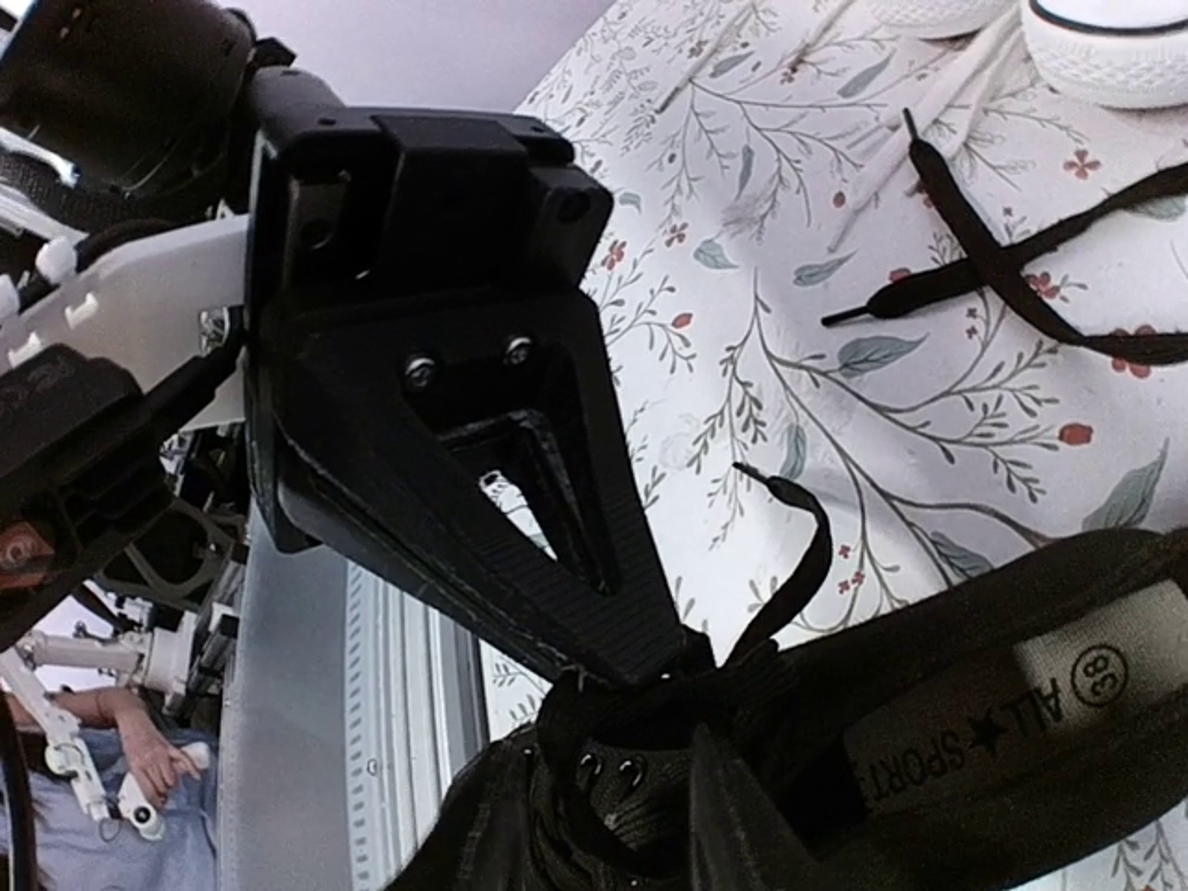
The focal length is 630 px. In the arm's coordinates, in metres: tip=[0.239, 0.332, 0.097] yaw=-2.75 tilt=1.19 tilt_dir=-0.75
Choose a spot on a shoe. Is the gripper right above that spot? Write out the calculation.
Shoe: at (1086, 64)
Going straight down, the gripper lands at: (605, 765)
Gap right in the image ≈ 0.142 m
Gap up in the image ≈ 0.144 m
Image right, in the arm's axes = (cos(yaw), sin(yaw)) = (cos(-2.75), sin(-2.75)) = (-0.924, -0.382)
Image up, in the arm's axes = (-sin(yaw), cos(yaw)) = (0.382, -0.924)
Move = gap right · image right + gap up · image up = 0.142 · (-0.924, -0.382) + 0.144 · (0.382, -0.924) = (-0.076, -0.187) m
New position = tip + move = (0.239, 0.332) + (-0.076, -0.187) = (0.163, 0.145) m
Length of the move = √((-0.076)² + (-0.187)²) = 0.202 m
Lined up (within 0.02 m)? 0.202 ≥ 0.02, so no
